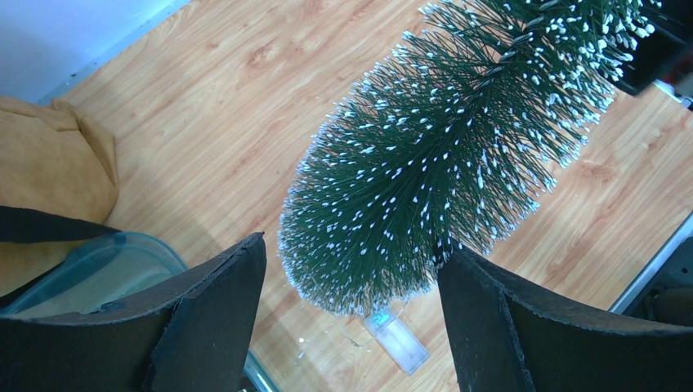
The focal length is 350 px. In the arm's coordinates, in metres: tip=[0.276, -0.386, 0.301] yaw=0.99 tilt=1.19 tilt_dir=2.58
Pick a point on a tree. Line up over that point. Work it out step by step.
Tree: pixel (422, 171)
Spot straight below the gripper: (349, 240)
Gap right in the picture ≈ 0.027 m
Gap up in the picture ≈ 0.019 m
Picture right, in the arm's axes = (cos(yaw), sin(yaw)) = (cos(0.99), sin(0.99)) = (0.549, 0.836)
Picture up, in the arm's axes = (-sin(yaw), cos(yaw)) = (-0.836, 0.549)
Move = gap right · picture right + gap up · picture up = 0.027 · (0.549, 0.836) + 0.019 · (-0.836, 0.549) = (-0.001, 0.033) m
Goal = tip + move = (0.276, -0.386) + (-0.001, 0.033) = (0.275, -0.353) m
Length of the move = √((-0.001)² + 0.033²) = 0.033 m
Lined up before moving (within 0.02 m)? 0.033 ≥ 0.02, so no
